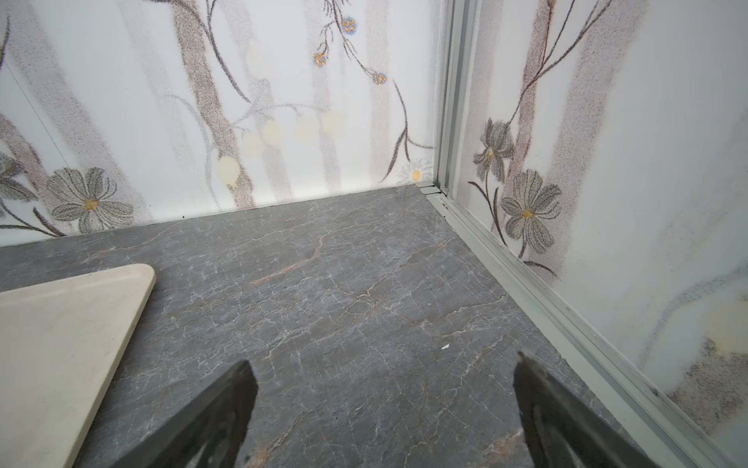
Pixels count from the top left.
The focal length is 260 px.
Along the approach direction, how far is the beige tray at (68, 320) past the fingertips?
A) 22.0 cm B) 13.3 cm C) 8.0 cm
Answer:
B) 13.3 cm
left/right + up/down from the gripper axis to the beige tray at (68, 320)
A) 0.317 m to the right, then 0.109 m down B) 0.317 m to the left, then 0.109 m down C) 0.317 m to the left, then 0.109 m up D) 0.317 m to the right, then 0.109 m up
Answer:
B) 0.317 m to the left, then 0.109 m down
